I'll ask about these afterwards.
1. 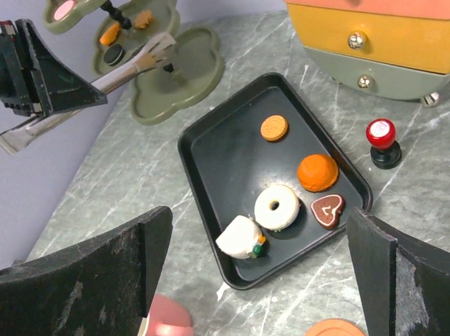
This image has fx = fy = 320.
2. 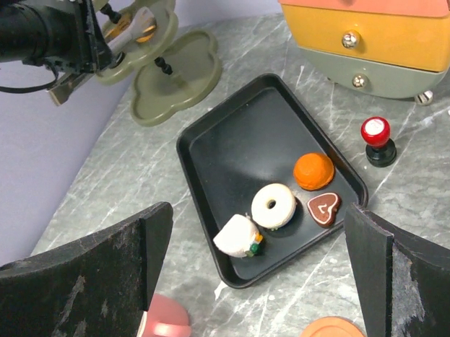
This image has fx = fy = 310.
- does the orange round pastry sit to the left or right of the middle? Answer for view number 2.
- right
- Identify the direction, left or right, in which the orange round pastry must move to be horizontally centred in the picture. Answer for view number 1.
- left
